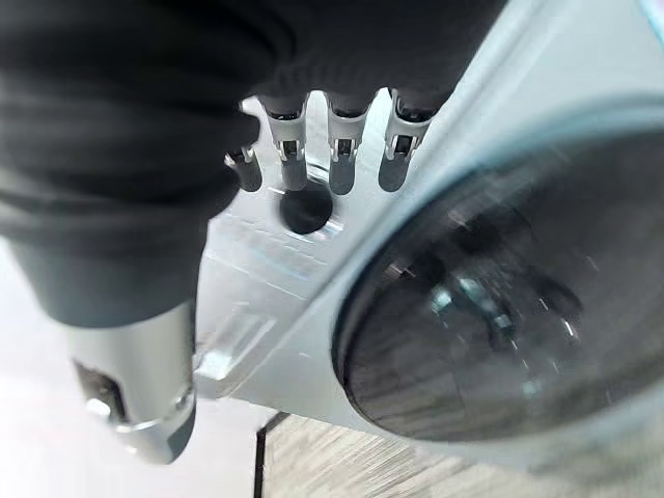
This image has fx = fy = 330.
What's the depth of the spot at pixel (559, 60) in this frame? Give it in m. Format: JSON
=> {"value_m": 0.209}
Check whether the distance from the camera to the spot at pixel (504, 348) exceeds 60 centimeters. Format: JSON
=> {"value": false}
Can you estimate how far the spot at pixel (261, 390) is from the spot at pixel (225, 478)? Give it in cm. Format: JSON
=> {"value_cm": 113.2}
